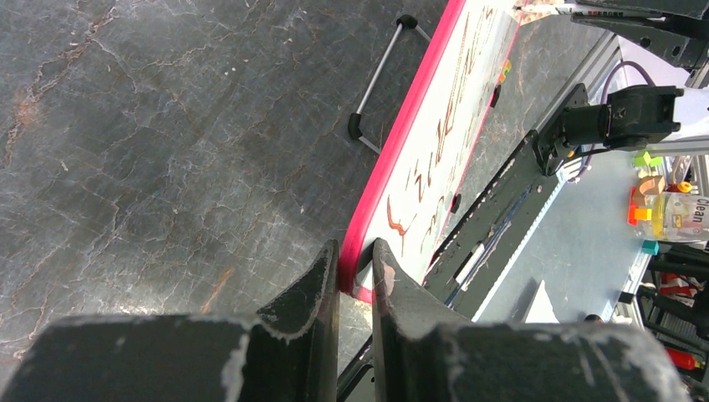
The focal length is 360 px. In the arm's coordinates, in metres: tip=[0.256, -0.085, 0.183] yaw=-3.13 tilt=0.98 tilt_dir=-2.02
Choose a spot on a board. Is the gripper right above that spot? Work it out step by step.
Board: pixel (402, 211)
Going straight down, the gripper lands at: (236, 217)
Error right in the picture ≈ 0.023 m
Error up in the picture ≈ 0.014 m
Picture right, in the arm's axes = (cos(yaw), sin(yaw)) = (cos(-3.13), sin(-3.13)) = (-1.000, -0.012)
Picture up, in the arm's axes = (-sin(yaw), cos(yaw)) = (0.012, -1.000)
Move = error right * picture right + error up * picture up = 0.023 * (-1.000, -0.012) + 0.014 * (0.012, -1.000) = (-0.023, -0.014) m
Target = tip + move = (0.256, -0.085) + (-0.023, -0.014) = (0.233, -0.099) m
Distance to move = sqrt((-0.023)^2 + (-0.014)^2) = 0.027 m
Lined up (within 0.02 m)? 0.027 >= 0.02, so no
